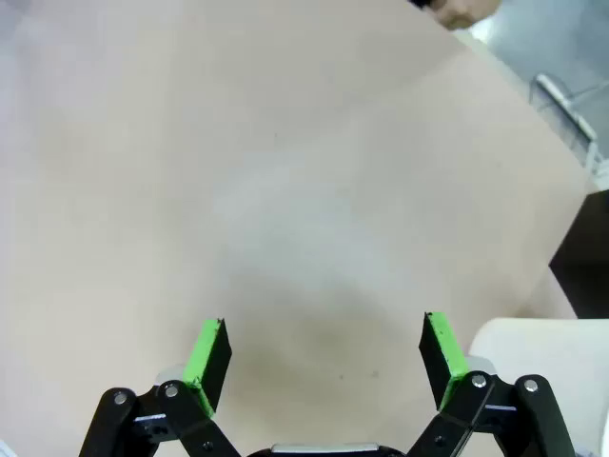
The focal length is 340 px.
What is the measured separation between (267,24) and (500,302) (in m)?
0.31

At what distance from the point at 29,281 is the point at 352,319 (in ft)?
0.86

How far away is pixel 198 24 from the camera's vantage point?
0.835ft

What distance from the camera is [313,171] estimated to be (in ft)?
0.83

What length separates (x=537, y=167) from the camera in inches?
11.08

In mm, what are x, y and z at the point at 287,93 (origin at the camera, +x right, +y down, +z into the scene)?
(-13, -111, 257)

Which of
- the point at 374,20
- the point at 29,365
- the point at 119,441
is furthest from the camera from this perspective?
the point at 374,20

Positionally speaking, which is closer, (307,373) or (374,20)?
(307,373)

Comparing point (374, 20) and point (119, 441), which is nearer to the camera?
point (119, 441)

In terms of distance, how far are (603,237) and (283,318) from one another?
0.28 meters

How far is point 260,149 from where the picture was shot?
25.0 centimetres

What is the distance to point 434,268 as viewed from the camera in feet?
0.85

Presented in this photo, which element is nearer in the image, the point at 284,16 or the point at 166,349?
the point at 166,349

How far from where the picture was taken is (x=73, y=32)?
0.24m

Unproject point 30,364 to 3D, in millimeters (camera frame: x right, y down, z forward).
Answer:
(-229, 108, 210)

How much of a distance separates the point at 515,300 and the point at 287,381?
0.680ft

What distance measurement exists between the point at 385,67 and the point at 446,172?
0.10m

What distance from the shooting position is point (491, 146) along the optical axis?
27.6 centimetres

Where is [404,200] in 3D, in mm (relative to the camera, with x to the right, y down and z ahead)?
(77, -27, 260)

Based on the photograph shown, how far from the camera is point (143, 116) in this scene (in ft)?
0.79

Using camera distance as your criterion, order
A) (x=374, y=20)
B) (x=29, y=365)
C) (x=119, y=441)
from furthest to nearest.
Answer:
(x=374, y=20) > (x=29, y=365) > (x=119, y=441)

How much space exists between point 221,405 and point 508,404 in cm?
20.6

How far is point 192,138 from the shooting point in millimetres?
245
